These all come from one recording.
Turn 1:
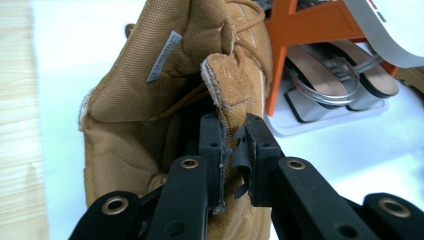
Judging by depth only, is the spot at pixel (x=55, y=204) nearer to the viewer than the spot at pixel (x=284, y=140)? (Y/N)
Y.
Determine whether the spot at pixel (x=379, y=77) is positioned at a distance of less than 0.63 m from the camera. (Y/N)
Y.
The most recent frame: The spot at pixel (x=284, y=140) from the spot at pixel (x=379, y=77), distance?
0.167 m.
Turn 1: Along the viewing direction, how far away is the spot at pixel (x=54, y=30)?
0.278 m.
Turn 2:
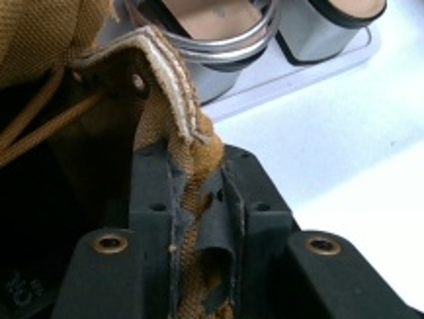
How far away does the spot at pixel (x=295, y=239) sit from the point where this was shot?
0.076 m.
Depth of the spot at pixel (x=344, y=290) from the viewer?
0.064 m.
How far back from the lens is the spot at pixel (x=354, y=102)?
0.333 m.
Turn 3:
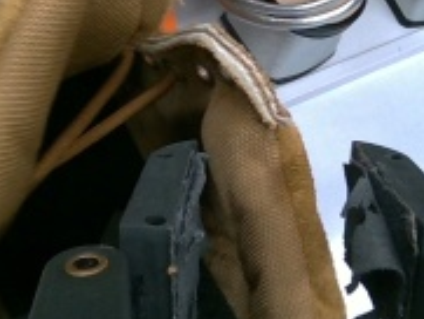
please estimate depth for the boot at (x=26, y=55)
0.092 m.
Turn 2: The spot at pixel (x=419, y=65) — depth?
0.378 m.
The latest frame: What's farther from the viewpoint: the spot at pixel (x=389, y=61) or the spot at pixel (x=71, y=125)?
The spot at pixel (x=389, y=61).
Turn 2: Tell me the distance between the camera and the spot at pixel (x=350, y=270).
0.068 m.
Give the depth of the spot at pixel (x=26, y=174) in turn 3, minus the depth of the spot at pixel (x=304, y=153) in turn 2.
-0.197 m.
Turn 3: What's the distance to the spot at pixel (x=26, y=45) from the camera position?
0.092 m.
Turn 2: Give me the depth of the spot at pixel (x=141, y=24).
0.196 m.
